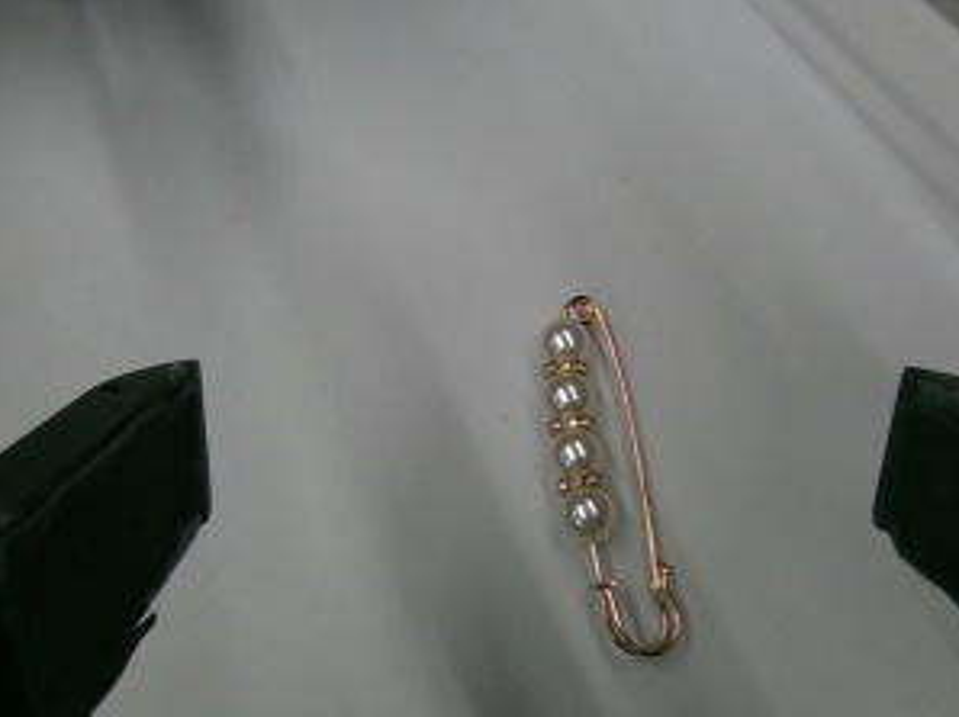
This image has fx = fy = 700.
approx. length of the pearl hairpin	7.5 centimetres.
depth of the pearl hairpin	15.0 centimetres.
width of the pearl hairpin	1.9 centimetres.
